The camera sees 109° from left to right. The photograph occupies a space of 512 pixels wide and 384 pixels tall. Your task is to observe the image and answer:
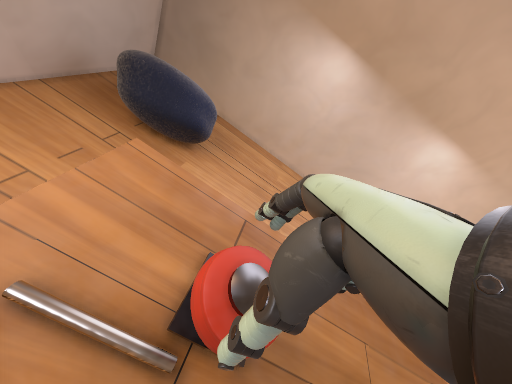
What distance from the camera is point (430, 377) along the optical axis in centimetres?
41.4

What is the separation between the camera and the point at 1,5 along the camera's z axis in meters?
0.879

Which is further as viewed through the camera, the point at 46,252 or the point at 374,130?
the point at 374,130

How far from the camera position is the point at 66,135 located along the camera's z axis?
3.465 ft

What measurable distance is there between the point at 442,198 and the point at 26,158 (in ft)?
10.793

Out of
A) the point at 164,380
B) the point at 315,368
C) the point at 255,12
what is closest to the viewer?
the point at 164,380

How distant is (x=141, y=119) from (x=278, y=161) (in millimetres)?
1401

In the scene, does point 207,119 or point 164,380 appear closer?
point 164,380

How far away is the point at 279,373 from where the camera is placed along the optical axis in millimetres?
265

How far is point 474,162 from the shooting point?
1694mm

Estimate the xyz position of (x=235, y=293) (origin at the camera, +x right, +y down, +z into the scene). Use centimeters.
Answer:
(-2.2, 11.1, 20.1)

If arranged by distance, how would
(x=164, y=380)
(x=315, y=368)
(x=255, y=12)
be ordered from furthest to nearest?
(x=255, y=12)
(x=315, y=368)
(x=164, y=380)

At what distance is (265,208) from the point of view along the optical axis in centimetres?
17.8

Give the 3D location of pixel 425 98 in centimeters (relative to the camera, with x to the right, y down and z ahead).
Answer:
(139.8, -77.1, 152.0)

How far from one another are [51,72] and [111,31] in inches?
20.64

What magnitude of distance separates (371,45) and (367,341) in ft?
6.211

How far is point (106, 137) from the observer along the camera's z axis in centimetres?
118.2

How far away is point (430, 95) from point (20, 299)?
2292 mm

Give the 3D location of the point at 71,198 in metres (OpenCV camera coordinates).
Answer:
(-0.258, 0.009, 0.258)

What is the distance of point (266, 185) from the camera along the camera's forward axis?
1.782 meters

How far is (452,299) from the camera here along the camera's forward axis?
0.037m

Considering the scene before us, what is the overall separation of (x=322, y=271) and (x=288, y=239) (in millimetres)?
19

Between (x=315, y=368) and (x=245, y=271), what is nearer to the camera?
(x=245, y=271)
